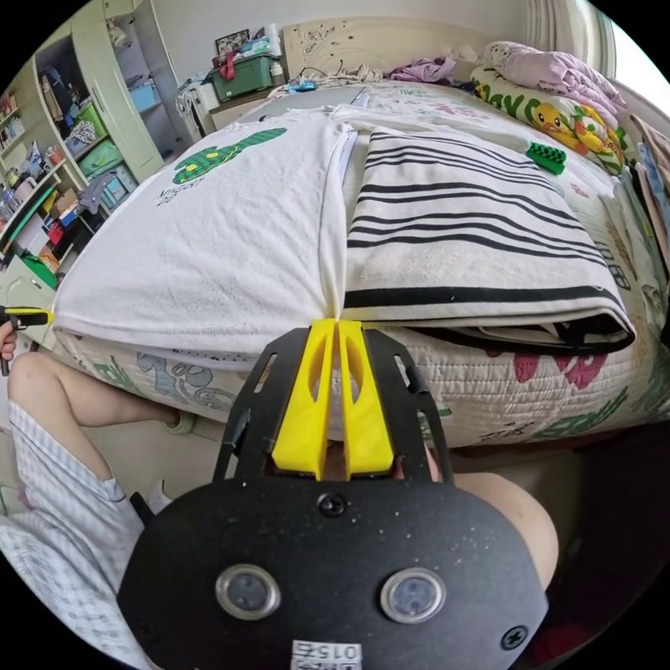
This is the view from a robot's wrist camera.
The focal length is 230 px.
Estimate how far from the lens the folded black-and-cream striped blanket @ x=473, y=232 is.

0.179 m

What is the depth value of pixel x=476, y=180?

0.215 m

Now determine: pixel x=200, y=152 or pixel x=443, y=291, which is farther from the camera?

Pixel x=200, y=152

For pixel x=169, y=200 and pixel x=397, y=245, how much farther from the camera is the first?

0.130 m

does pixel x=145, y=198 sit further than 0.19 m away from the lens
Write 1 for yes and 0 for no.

1

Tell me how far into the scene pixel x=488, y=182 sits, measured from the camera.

0.213 m

